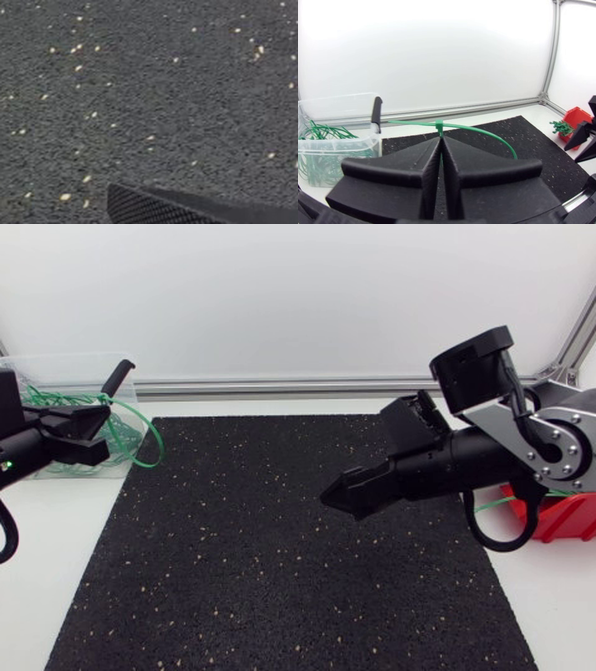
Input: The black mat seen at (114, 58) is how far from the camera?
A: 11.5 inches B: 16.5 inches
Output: A
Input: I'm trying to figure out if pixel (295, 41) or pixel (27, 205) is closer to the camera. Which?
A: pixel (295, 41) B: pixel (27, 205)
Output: B
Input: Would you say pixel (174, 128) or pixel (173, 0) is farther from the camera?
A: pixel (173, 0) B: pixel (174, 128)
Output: A
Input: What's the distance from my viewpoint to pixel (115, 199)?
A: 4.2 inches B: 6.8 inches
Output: A
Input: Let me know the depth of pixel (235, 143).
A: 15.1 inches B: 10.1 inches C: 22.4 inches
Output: B
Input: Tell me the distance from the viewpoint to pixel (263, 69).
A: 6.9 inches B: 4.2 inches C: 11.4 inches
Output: C
